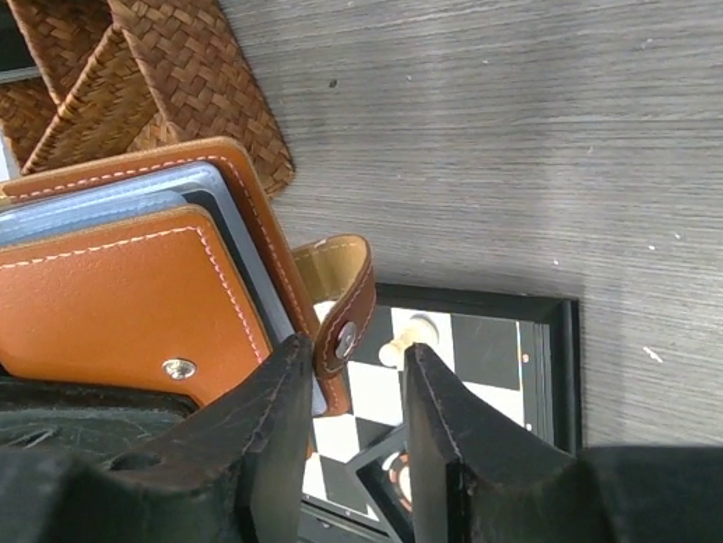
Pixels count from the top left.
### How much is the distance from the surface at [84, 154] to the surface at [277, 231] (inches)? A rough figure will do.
Looks like 15 inches.

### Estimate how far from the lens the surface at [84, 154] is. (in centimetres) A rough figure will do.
The camera is 47 centimetres from the surface at [84, 154].

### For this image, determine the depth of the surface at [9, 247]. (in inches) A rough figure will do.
Its depth is about 5 inches.

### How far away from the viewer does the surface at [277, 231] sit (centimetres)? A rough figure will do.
It's roughly 14 centimetres from the lens.

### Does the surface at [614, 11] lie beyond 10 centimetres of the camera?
Yes.

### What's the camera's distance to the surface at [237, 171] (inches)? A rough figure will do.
I'd estimate 5 inches.

